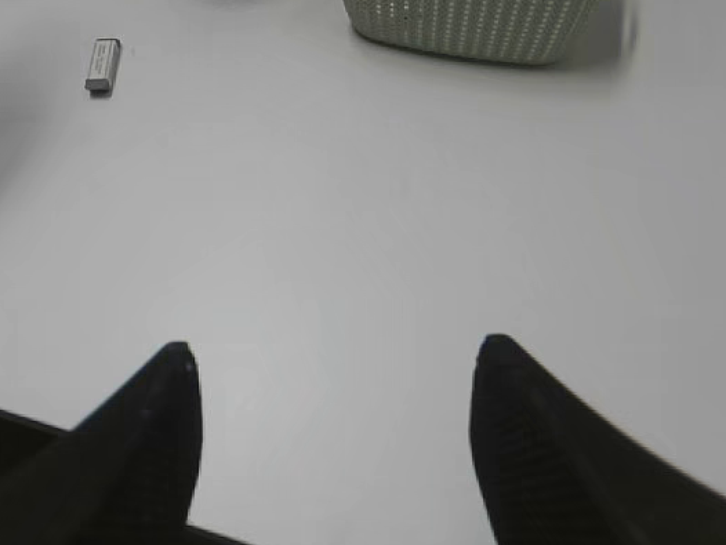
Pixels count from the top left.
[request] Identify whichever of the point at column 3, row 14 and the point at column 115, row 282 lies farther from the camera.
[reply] the point at column 3, row 14
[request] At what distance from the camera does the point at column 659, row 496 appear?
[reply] around 0.075 metres
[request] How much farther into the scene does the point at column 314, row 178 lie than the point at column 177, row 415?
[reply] around 0.343 metres
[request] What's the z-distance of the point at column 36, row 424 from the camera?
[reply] around 0.349 metres
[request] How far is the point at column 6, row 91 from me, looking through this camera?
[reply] around 0.485 metres
